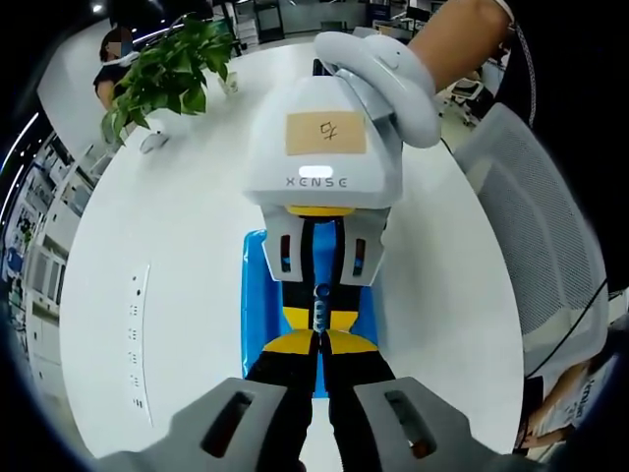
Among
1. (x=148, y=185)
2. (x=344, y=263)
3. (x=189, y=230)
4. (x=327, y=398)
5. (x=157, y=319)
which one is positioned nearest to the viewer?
(x=344, y=263)

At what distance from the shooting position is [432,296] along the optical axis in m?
0.216

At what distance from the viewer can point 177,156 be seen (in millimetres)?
400

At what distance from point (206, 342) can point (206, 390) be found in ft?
0.219

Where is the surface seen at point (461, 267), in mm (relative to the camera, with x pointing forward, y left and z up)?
(227, -190, -42)

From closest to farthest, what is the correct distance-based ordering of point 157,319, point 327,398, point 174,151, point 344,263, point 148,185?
point 344,263, point 327,398, point 157,319, point 148,185, point 174,151

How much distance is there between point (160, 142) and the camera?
444 mm

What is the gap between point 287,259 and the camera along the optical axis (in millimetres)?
148

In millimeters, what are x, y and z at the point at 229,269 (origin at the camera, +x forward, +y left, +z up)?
(253, 117, -44)

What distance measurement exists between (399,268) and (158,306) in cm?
34.5

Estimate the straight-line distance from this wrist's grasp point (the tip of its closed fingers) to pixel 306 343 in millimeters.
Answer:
23

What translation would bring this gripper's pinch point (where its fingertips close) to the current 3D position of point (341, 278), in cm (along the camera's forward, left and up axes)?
(3.0, -1.3, 2.8)

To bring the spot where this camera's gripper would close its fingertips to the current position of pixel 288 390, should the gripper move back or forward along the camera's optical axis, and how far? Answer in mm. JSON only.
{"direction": "back", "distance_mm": 63}

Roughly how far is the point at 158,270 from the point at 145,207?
0.585 feet

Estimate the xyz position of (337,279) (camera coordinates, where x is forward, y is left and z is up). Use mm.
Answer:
(148, -14, -31)

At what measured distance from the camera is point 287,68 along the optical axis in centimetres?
63.8

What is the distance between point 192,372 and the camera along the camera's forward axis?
0.612 feet

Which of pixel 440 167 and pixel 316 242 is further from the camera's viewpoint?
pixel 440 167

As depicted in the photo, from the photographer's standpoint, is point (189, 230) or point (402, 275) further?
point (189, 230)

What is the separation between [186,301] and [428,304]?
31.3 centimetres

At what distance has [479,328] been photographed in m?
0.186

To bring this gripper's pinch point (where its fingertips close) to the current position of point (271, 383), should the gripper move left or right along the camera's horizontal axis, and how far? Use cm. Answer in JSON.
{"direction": "left", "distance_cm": 2.0}

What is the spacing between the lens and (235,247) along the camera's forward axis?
26.8cm

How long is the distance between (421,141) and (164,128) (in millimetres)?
686

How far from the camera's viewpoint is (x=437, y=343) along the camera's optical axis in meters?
0.188
